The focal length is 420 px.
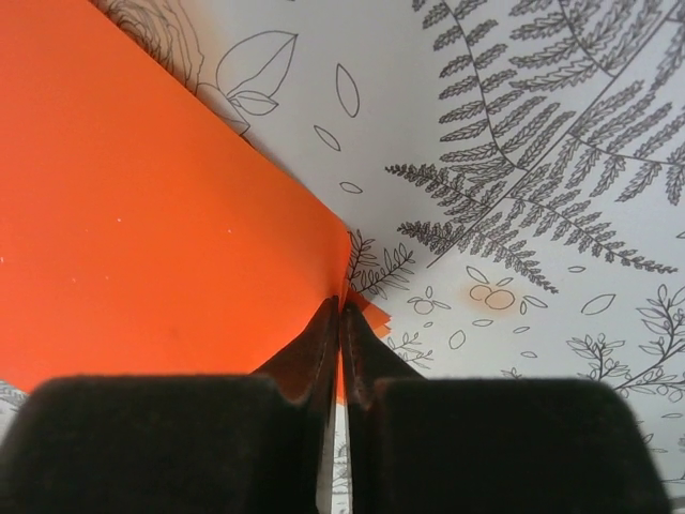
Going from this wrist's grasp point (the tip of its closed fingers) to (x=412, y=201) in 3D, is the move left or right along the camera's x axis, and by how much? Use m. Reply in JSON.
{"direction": "right", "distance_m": 0.020}

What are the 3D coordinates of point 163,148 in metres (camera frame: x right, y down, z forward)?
(-0.053, -0.031, 0.122)

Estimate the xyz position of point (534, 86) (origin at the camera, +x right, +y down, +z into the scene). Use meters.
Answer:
(0.040, -0.036, 0.088)

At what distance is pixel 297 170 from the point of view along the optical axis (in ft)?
0.39

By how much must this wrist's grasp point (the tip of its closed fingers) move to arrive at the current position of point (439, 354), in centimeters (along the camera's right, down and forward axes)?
(3.6, 1.7, 0.5)

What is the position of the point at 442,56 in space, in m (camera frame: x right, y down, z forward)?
(0.021, -0.042, 0.089)

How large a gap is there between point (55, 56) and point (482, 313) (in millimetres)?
143

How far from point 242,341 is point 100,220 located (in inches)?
2.81

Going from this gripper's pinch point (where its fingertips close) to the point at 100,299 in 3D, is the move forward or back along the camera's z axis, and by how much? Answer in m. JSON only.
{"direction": "forward", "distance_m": 0.034}

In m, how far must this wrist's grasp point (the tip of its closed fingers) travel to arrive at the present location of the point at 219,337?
0.06

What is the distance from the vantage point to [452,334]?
0.14 m

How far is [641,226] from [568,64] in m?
0.04

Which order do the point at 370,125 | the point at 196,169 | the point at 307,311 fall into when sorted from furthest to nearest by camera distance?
the point at 307,311 > the point at 196,169 > the point at 370,125

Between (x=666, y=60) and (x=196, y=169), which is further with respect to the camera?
(x=196, y=169)

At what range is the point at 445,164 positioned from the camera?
0.10m

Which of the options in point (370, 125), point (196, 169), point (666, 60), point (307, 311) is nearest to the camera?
point (666, 60)

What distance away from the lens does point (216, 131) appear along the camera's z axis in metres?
0.12

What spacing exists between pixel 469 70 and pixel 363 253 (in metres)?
0.06

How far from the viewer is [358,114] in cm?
10.3

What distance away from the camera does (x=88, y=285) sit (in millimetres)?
179

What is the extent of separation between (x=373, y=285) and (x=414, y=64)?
0.07m

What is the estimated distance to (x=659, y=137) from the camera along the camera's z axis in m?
0.09

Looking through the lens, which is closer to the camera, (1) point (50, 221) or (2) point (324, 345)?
(2) point (324, 345)

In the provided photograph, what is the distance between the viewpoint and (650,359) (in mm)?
129

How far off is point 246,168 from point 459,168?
0.193 ft

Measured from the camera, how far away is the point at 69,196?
0.15 m

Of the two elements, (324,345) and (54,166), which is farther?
(54,166)
